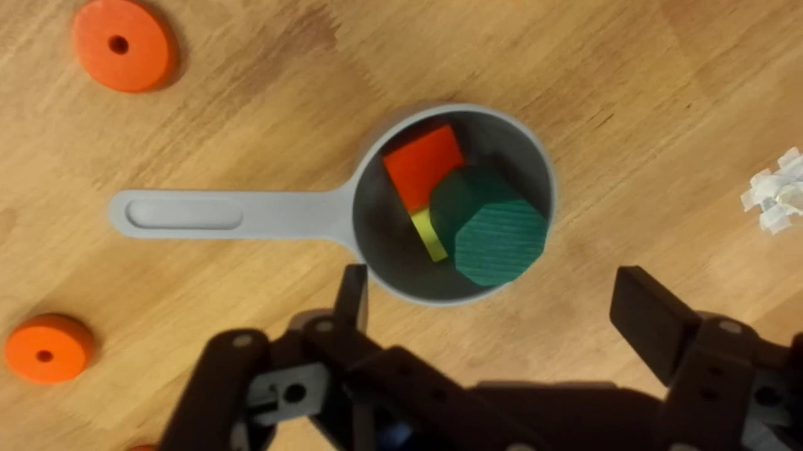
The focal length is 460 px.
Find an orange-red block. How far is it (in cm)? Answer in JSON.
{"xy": [423, 165], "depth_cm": 19.6}
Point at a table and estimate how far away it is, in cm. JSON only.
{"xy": [243, 109], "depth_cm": 21.0}
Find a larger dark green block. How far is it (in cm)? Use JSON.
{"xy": [499, 242], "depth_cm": 17.2}
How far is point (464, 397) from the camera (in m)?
0.083
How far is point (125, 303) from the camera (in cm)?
23.6
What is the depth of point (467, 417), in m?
0.077
